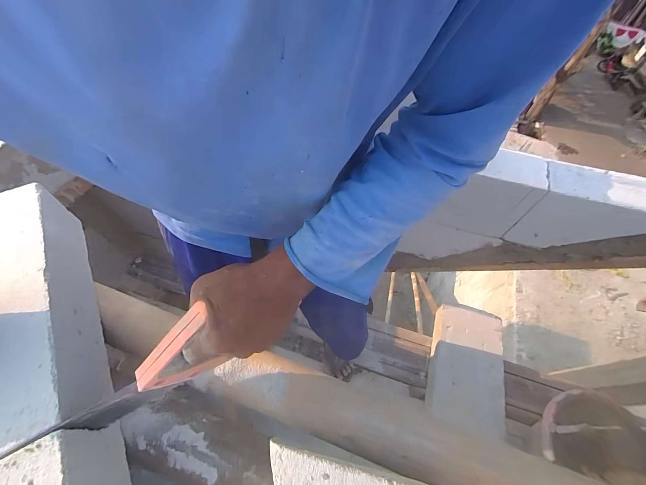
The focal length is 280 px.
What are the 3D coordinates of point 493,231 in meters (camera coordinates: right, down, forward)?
(0.439, -0.029, 0.728)

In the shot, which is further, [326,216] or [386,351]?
[386,351]

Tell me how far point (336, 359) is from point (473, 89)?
0.941 m

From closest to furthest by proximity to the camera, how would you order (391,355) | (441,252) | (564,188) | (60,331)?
(60,331)
(564,188)
(441,252)
(391,355)

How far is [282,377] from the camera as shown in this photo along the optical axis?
0.372 m

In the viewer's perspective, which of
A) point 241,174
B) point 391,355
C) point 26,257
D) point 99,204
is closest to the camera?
point 241,174

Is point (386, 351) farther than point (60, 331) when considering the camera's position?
Yes

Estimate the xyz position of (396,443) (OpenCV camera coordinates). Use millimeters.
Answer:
(85, 233, 326)

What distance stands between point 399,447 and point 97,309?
0.444 metres

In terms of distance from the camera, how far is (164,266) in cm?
120.5

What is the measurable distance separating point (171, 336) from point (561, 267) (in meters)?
0.877

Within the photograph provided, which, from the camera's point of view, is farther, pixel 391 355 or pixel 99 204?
pixel 99 204

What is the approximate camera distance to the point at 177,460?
325mm

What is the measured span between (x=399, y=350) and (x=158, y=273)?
40.37 inches

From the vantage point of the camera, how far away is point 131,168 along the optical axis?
0.196 m

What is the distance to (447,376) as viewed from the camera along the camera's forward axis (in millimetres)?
882

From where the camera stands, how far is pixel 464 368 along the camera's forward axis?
0.886m

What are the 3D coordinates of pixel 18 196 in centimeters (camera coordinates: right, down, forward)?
(-43.1, -6.5, 40.0)

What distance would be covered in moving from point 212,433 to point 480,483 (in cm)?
31.2

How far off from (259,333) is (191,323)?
0.063 metres

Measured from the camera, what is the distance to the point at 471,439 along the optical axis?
351mm

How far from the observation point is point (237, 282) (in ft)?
0.818

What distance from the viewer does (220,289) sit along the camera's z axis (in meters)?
0.248
